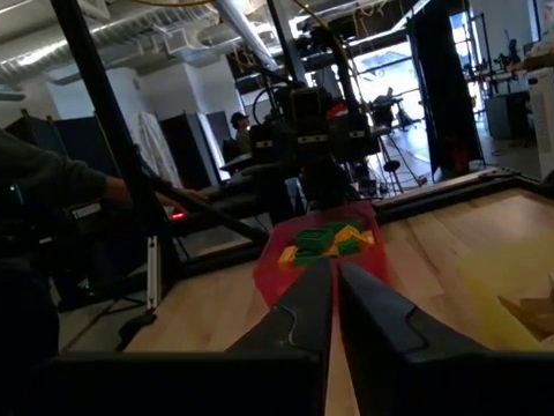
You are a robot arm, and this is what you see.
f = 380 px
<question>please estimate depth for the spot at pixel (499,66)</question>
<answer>4401 millimeters</answer>
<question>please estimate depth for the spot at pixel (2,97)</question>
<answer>4744 millimeters</answer>
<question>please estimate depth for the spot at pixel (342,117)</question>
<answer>585 millimeters</answer>
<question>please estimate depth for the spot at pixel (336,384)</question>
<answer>363 millimeters</answer>
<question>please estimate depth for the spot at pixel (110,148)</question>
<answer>742 millimeters</answer>
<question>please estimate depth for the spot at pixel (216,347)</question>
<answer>503 millimeters</answer>
